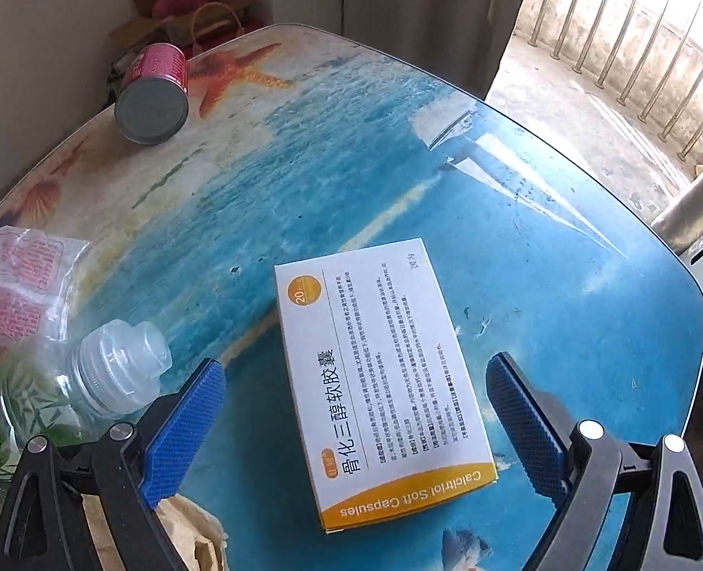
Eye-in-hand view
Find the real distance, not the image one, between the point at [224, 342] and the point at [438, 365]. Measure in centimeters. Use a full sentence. Going straight from the point at [224, 342] to the point at [438, 365] covers 10.8 cm.
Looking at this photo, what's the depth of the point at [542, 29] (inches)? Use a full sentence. In this image, the depth of the point at [542, 29] is roughly 50.0 in.
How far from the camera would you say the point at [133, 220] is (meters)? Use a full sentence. From the lens, the point at [133, 220] is about 0.205 m away.
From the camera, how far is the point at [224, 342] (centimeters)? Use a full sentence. Looking through the camera, the point at [224, 342] is about 17.0 cm away.
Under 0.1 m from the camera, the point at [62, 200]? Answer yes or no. no
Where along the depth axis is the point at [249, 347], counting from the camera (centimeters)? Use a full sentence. The depth of the point at [249, 347] is 16.9 cm.
